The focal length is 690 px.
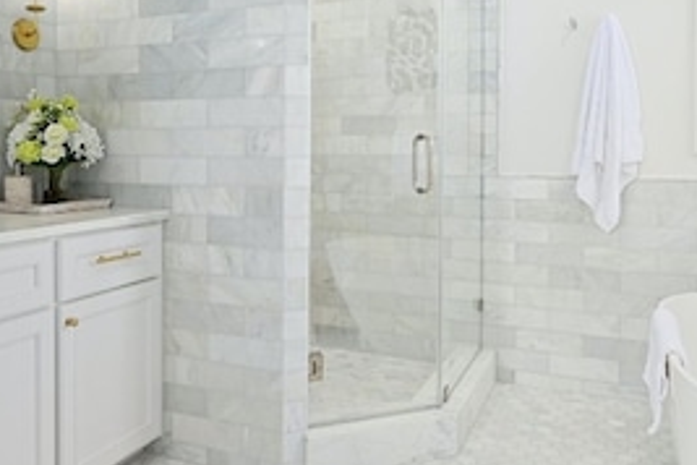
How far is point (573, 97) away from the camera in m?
3.20

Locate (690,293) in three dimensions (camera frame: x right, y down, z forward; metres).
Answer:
(1.38, 0.22, 2.87)

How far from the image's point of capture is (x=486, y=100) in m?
3.37

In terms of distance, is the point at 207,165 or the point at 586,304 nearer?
the point at 207,165

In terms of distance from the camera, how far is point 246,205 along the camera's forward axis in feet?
7.83

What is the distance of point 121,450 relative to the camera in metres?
2.38

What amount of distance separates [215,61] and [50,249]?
84 cm

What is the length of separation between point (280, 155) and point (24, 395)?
3.43ft

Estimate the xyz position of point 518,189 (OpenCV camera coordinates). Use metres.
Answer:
(0.82, -0.23, 3.37)

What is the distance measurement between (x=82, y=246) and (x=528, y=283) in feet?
6.98

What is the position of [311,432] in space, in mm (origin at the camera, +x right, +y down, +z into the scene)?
(-132, 669, 2484)

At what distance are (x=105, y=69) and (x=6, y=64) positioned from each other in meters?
0.35

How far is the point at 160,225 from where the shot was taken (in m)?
2.50

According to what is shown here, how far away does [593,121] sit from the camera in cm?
308

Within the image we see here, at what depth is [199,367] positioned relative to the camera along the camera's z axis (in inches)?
99.7

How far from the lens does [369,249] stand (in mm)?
2978

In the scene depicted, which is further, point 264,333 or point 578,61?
point 578,61

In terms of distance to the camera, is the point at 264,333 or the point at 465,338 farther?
the point at 465,338

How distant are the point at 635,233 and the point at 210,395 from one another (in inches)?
79.0

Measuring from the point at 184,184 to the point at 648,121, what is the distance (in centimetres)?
208

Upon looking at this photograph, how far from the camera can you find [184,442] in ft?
8.50
